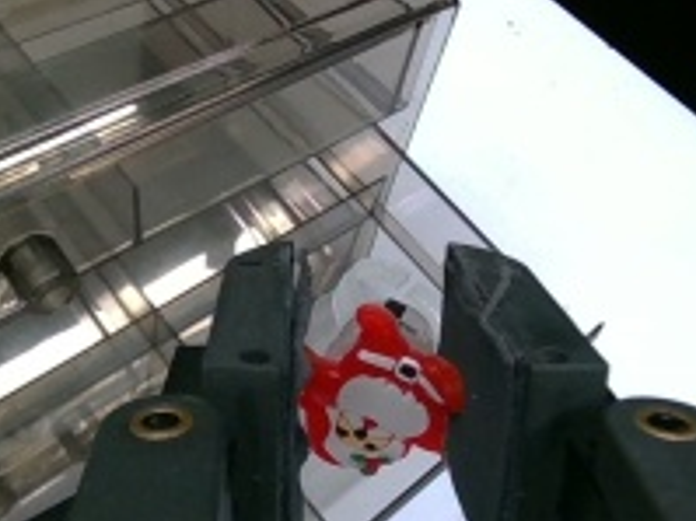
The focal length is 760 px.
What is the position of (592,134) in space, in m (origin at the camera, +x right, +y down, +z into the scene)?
(0.098, -0.050, 0.312)

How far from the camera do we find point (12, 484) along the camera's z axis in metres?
0.180

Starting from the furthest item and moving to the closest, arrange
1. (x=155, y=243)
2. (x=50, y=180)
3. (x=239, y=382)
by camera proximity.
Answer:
1. (x=155, y=243)
2. (x=50, y=180)
3. (x=239, y=382)

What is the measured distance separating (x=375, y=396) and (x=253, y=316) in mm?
18

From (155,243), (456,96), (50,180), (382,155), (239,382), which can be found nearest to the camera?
(239,382)

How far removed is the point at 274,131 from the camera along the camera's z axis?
157mm

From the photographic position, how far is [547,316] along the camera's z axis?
0.297ft

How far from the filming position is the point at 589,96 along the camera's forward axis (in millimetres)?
325

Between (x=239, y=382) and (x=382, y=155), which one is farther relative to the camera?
(x=382, y=155)

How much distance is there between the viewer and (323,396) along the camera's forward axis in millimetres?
91

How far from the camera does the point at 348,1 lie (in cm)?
17.3

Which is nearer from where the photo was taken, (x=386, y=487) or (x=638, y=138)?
(x=386, y=487)

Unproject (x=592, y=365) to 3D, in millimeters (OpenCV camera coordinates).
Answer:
(26, 11, 80)

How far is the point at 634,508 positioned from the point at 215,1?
0.177 metres

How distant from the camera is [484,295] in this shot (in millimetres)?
96

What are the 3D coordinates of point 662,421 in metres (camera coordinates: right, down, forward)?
(0.031, 0.016, 0.076)

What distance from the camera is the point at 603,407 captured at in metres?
0.081

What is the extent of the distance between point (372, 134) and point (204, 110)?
5.7 centimetres

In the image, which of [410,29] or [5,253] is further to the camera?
[410,29]

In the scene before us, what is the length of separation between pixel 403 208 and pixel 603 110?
15.3 cm

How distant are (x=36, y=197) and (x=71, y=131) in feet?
0.042

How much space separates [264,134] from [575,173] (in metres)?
0.174

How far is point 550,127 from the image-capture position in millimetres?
308
